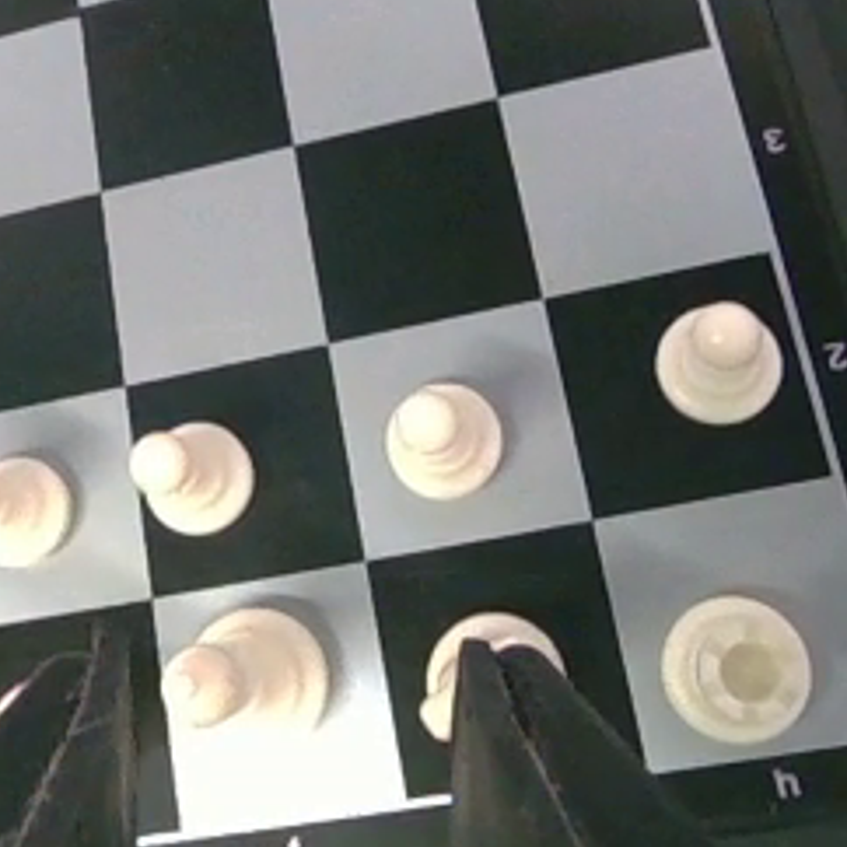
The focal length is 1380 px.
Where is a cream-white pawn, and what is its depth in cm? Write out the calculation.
Position in the image: (722, 365)
Edge pixels: (672, 324), (765, 404)
Size in pixels = √((765 − 672)² + (404 − 324)²) = 123 px
True size ≈ 1.6 cm
Distance = focal length × true size ÷ size in pixels = 1380 × 1.6 ÷ 123 = 18.0 cm
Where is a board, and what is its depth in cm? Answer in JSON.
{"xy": [316, 50], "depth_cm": 21.4}
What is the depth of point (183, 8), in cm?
22.2
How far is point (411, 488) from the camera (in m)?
0.192
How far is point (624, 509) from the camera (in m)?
0.184
